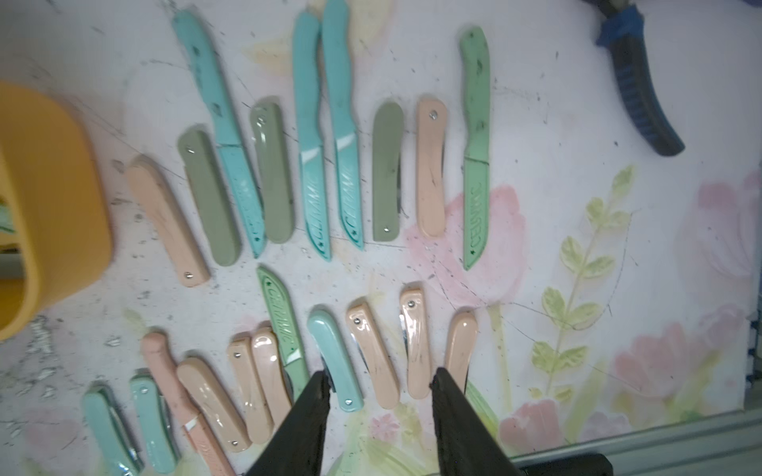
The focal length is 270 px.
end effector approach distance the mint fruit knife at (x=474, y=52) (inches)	6
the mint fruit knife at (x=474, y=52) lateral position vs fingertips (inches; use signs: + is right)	+3
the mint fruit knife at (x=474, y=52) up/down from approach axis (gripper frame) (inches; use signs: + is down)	-4
